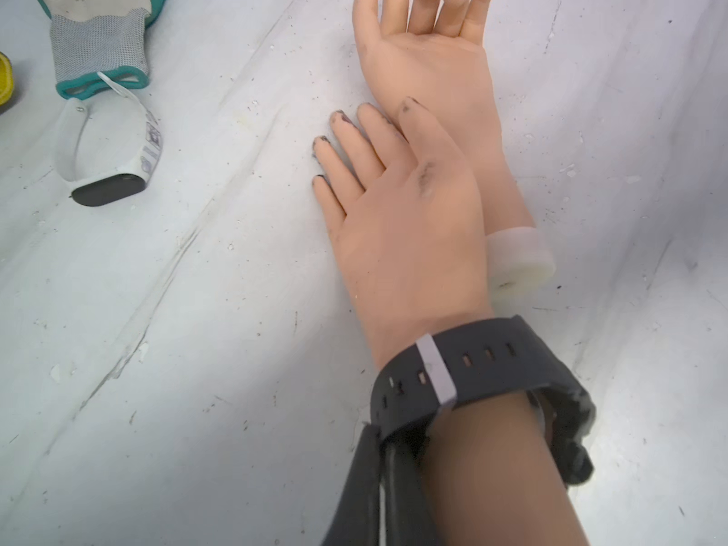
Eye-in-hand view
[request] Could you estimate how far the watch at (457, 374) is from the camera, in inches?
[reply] 3.2 inches or so.
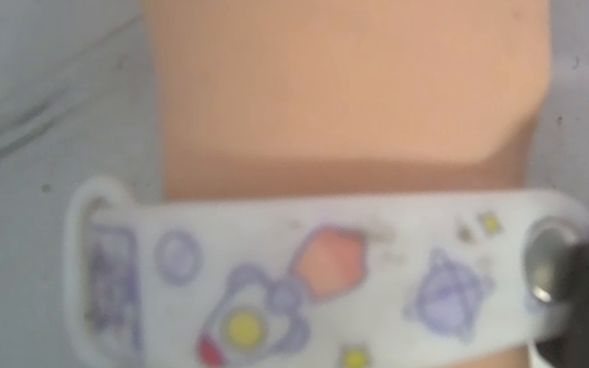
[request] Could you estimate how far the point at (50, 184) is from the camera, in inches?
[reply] 3.3 inches or so.
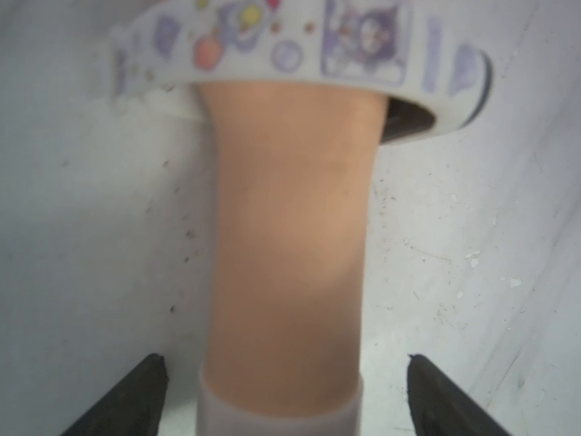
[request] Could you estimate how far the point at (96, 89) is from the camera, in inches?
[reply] 3.0 inches or so.
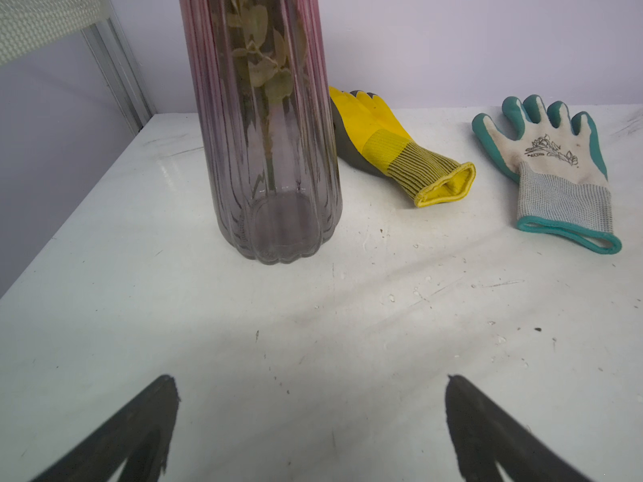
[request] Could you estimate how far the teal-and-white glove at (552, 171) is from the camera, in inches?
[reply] 10.3 inches or so.
